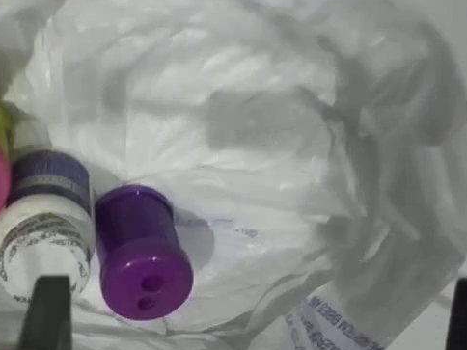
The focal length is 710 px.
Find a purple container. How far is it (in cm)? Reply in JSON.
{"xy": [146, 263], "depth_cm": 33.4}
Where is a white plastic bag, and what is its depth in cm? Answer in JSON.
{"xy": [214, 63], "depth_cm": 34.1}
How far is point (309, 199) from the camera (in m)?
0.374
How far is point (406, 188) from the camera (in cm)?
32.0
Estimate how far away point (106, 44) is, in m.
0.333
